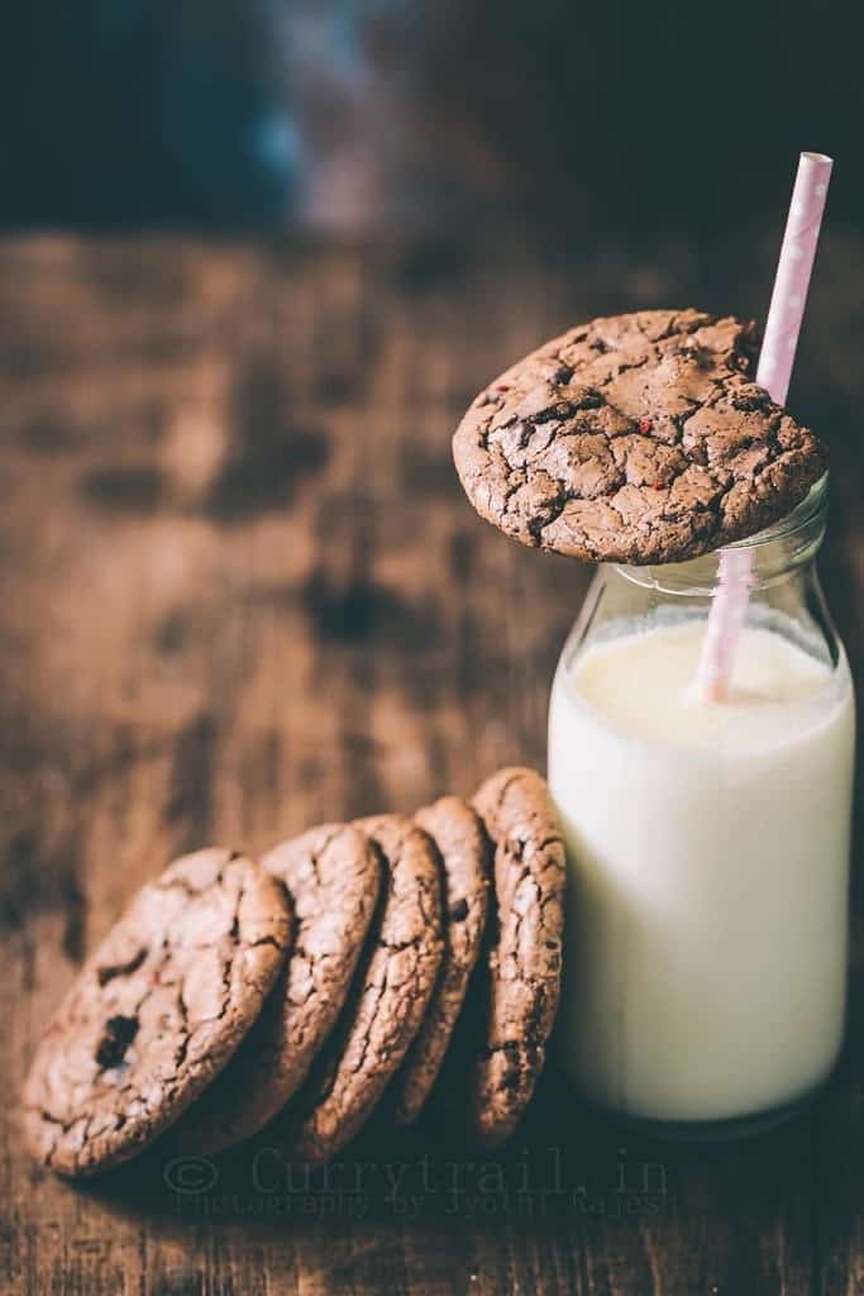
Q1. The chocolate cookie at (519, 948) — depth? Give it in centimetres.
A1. 55.0 centimetres

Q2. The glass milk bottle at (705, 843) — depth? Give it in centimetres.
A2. 55.8 centimetres

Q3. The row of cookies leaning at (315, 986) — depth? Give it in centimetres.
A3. 54.9 centimetres

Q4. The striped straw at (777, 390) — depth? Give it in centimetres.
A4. 52.3 centimetres

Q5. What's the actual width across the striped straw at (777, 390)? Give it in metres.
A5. 0.006 metres

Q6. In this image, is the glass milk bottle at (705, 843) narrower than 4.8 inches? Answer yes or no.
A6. Yes

